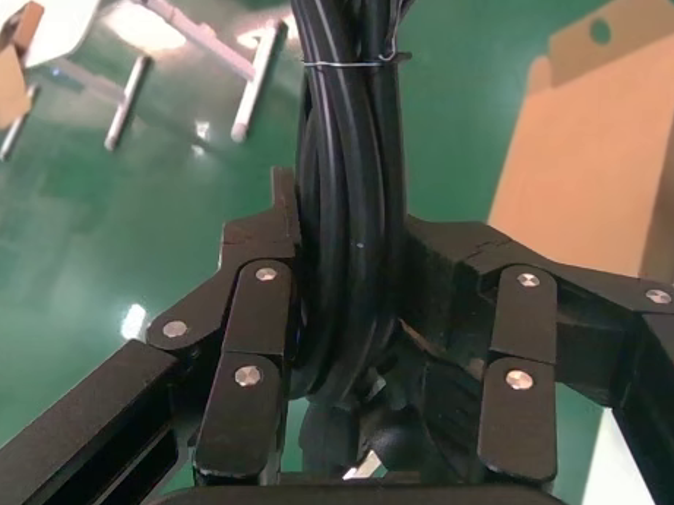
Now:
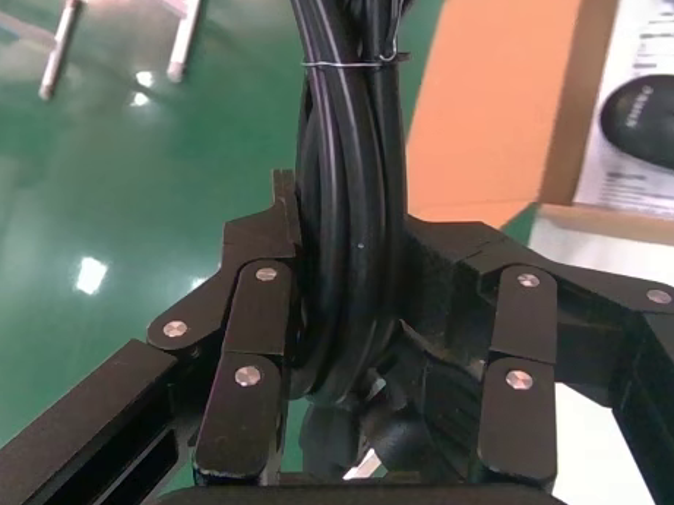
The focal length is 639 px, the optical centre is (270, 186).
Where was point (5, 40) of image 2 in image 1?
[74, 89]
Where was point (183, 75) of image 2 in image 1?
[246, 135]
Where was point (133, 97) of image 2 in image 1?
[194, 152]
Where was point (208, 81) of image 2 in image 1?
[270, 142]
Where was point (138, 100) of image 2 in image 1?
[198, 154]
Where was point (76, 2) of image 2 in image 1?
[146, 59]
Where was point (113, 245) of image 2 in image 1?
[161, 292]
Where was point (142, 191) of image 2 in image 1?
[197, 246]
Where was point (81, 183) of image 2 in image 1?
[138, 234]
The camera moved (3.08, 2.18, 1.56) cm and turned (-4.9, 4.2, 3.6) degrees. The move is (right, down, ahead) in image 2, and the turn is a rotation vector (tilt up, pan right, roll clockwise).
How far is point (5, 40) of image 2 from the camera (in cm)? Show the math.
Match in image 1: (74, 89)
Lens distortion: small
Without the rotation = (74, 89) rotated by (4.9, -4.2, -3.6) degrees = (10, 44)
Disparity in x = 10 − 5 = 5 px, too small to triangulate
Depth by eye ≈ 304.7 cm
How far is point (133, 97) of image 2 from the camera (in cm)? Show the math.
Match in image 1: (194, 152)
Lens distortion: small
Without the rotation = (194, 152) rotated by (4.9, -4.2, -3.6) degrees = (141, 103)
Disparity in x = 141 − 133 = 8 px, too small to triangulate
Depth by eye ≈ 227.4 cm
